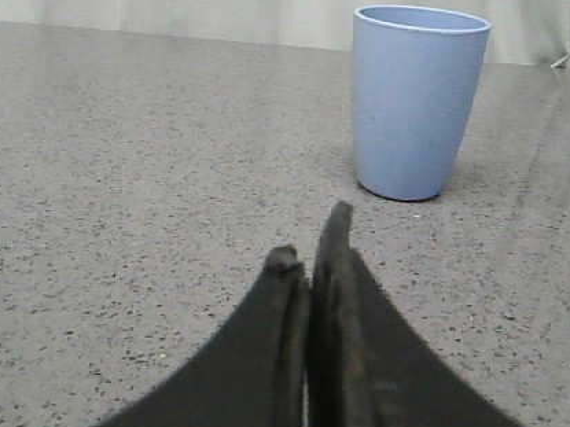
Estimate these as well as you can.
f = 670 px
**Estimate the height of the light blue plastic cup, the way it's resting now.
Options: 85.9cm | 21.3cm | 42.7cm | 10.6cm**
10.6cm

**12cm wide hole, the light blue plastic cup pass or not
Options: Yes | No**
Yes

